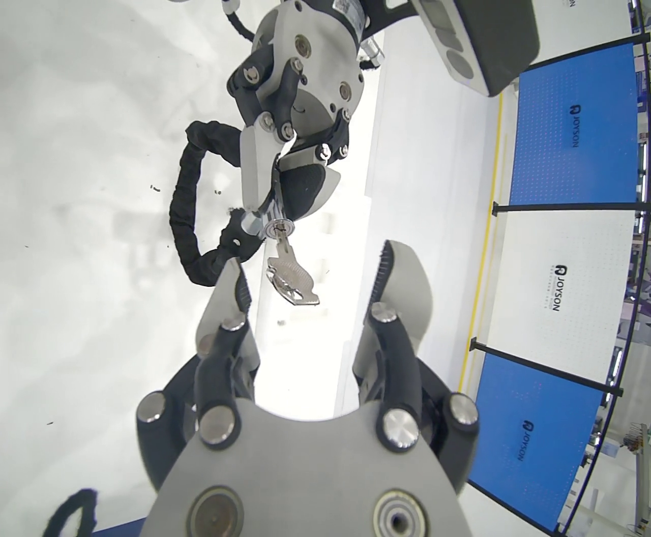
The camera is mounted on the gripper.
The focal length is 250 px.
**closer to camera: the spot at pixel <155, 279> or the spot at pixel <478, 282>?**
The spot at pixel <155, 279>

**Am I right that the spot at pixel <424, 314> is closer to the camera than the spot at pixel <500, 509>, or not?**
Yes

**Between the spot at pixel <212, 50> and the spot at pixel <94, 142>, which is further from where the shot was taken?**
The spot at pixel <212, 50>

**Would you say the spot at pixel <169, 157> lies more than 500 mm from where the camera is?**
No

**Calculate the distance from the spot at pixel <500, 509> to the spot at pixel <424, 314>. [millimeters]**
3854 mm

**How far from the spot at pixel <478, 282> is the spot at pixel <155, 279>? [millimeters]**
3076 mm

